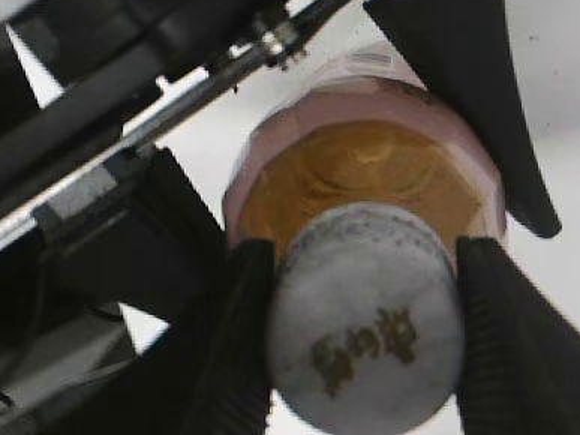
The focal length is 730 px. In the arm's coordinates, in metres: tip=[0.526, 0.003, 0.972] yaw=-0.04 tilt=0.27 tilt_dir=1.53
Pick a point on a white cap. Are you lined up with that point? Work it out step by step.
White cap: pixel (364, 321)
Going straight down, the gripper lands at: (368, 297)
Error right in the picture ≈ -0.001 m
Error up in the picture ≈ 0.005 m, after correcting for the viewing angle (in raw pixels, the point is below the landing spot)
Picture right, in the arm's axes = (cos(yaw), sin(yaw)) = (cos(-0.04), sin(-0.04)) = (0.999, -0.040)
Picture up, in the arm's axes = (-sin(yaw), cos(yaw)) = (0.040, 0.999)
Move = error right × picture right + error up × picture up = -0.001 × (0.999, -0.040) + 0.005 × (0.040, 0.999) = (-0.001, 0.005) m
Target = tip + move = (0.526, 0.003) + (-0.001, 0.005) = (0.525, 0.008) m
Length of the move = √((-0.001)² + 0.005²) = 0.005 m
Lined up (within 0.02 m)? 0.005 < 0.02, so yes
